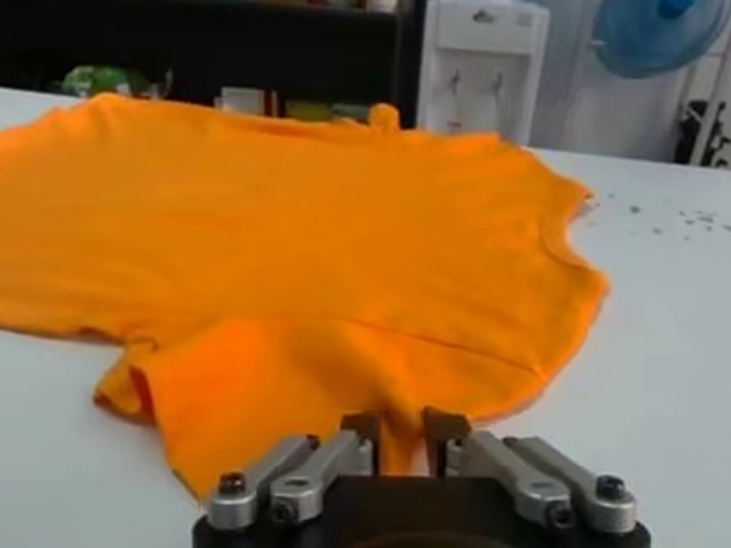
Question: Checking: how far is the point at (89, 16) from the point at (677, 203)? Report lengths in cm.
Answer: 207.9 cm

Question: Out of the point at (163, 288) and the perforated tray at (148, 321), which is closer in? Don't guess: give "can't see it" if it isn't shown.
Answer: can't see it

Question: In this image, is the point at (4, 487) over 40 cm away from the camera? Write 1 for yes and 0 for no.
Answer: 0

